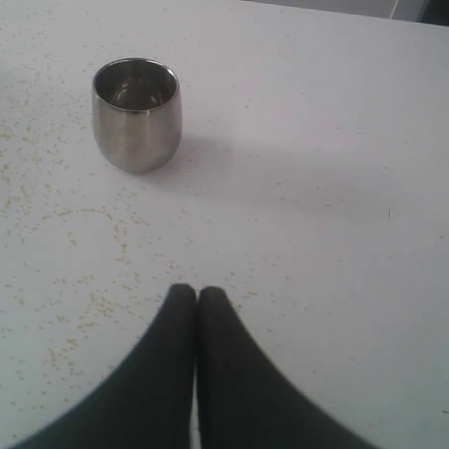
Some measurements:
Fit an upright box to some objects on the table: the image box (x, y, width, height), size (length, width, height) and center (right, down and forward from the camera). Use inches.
1. stainless steel cup: [92, 58, 90, 116], [2.7, 2.7, 3.1], [-2.8, -3.4, 15.7] in

